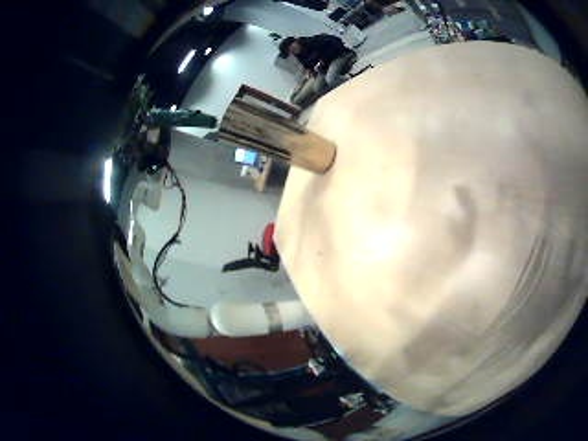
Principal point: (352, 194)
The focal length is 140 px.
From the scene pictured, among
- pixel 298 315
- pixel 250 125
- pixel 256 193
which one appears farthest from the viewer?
pixel 256 193

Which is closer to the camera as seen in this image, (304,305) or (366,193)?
(366,193)

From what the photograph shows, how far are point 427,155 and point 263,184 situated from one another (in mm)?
1349

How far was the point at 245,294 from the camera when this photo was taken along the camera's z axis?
1.250 meters

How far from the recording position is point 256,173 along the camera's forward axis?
45.41 inches

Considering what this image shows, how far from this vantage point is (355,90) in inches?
15.04

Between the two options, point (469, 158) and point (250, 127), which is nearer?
point (469, 158)

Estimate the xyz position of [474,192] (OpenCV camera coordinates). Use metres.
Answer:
(0.132, -0.002, 0.120)

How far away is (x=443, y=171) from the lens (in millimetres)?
154

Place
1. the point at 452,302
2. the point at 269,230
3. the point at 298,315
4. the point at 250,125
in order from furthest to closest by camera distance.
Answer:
the point at 269,230 > the point at 298,315 > the point at 250,125 > the point at 452,302

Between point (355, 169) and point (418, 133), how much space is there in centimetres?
14.2

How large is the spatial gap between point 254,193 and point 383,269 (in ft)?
9.838

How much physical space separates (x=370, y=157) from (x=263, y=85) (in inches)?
182.83

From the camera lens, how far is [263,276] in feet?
5.518

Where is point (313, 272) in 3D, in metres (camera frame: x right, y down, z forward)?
(-0.105, 0.202, 0.318)

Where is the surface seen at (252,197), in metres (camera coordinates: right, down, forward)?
(-1.989, 0.065, 2.330)

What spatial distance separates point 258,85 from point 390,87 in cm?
456.0

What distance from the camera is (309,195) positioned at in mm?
426

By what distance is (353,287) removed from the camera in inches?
8.51

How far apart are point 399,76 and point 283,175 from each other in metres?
3.179

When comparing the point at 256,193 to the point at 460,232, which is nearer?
the point at 460,232

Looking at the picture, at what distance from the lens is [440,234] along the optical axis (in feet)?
0.467

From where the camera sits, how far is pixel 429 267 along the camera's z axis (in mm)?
141
